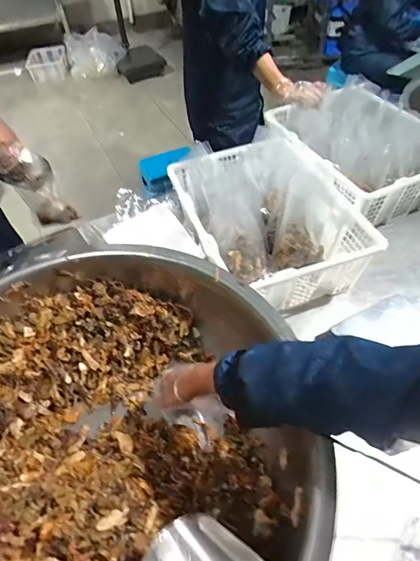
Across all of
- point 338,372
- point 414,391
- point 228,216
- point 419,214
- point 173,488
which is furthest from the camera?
point 419,214

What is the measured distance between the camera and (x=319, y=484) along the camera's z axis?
1.647 feet

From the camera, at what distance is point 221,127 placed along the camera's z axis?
1.651 meters

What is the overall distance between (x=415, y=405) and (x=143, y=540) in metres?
0.414

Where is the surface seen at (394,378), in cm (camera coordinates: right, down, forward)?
(16.9, 8.9, 35.0)

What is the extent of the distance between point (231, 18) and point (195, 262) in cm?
99.1

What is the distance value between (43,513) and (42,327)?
35.1 centimetres

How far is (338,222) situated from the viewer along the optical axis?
90.8 centimetres

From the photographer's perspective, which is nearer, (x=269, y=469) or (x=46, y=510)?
(x=46, y=510)

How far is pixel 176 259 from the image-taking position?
0.766 m

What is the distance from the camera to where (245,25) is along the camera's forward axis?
1.280 m

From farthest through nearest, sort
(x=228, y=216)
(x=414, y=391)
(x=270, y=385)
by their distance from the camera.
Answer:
(x=228, y=216) → (x=270, y=385) → (x=414, y=391)

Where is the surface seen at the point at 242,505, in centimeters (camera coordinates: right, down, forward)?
(5.0, 35.1, 58.5)

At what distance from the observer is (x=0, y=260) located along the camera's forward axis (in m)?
1.079

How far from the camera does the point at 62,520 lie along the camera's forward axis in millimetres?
518

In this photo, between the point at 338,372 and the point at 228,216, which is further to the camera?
the point at 228,216

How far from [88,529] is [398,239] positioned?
985 mm

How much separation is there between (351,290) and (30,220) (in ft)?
3.370

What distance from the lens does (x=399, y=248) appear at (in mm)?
1028

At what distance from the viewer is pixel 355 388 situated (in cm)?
37.6

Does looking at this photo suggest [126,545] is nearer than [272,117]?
Yes

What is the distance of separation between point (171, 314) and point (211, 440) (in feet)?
0.858

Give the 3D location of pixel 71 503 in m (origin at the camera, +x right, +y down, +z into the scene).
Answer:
(-0.207, 0.332, 0.547)
